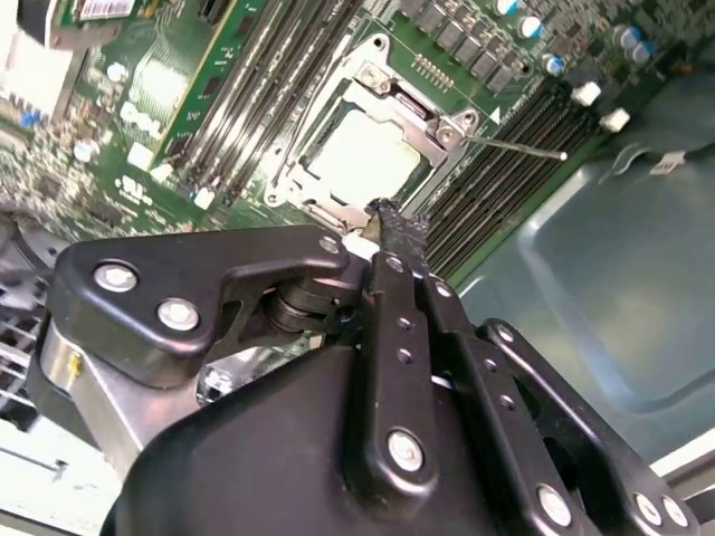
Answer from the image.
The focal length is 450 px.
**Give the depth of the spot at <619, 77> relative to the camera.**
20.5 cm

**Estimate how far from the lens the spot at <642, 438> is.**
13.3 cm

**Say the depth of the spot at <486, 195>.**
23.6 cm

**How far off is the spot at <486, 195> from the spot at <473, 426>?**
17.5 cm

**How much distance separates the camera from the spot at <473, 426>?**
8.1 cm

**What depth would a depth sensor at the camera report for the spot at <188, 72>?**
20.7 cm

**Would you say the spot at <101, 321> or the spot at <375, 247> is farther from the camera?**
the spot at <375, 247>

**How far is the spot at <101, 321> located from the spot at <188, 72>?**
17.8 cm

